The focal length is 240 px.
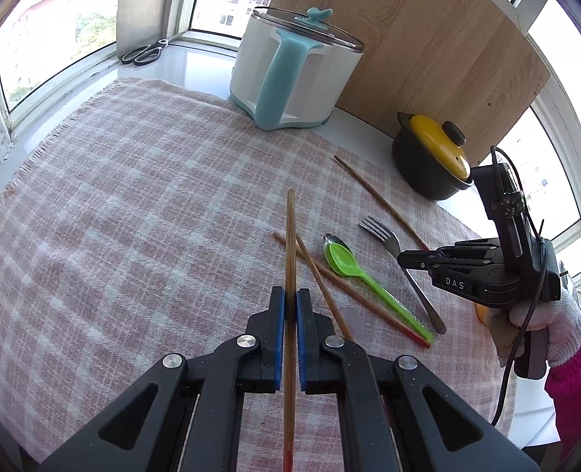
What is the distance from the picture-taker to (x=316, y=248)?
0.240m

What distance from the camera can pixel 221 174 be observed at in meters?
0.244

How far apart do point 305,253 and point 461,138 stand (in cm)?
33.5

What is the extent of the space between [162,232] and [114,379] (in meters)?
0.138

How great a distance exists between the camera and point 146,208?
0.646ft

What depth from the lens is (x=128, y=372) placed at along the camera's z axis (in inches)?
5.07

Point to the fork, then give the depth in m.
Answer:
(380,231), 0.278 m

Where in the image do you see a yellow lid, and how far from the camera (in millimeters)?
(434, 136), 302 millimeters

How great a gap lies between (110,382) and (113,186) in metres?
0.187

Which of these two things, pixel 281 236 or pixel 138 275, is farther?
pixel 281 236

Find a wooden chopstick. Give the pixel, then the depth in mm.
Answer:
(290,237), 144 mm

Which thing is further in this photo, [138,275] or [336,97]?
[336,97]

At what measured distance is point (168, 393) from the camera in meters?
0.051

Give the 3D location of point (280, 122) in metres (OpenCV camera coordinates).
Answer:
(-0.013, -0.150, 0.290)

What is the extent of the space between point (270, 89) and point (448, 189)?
1.037 feet

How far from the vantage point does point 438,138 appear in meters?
0.301

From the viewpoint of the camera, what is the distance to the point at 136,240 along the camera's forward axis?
17.9 cm

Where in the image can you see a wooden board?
[442, 49]

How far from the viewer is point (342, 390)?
61 millimetres

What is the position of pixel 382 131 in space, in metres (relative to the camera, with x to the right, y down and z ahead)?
(0.192, -0.219, 0.436)

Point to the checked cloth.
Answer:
(134, 223)
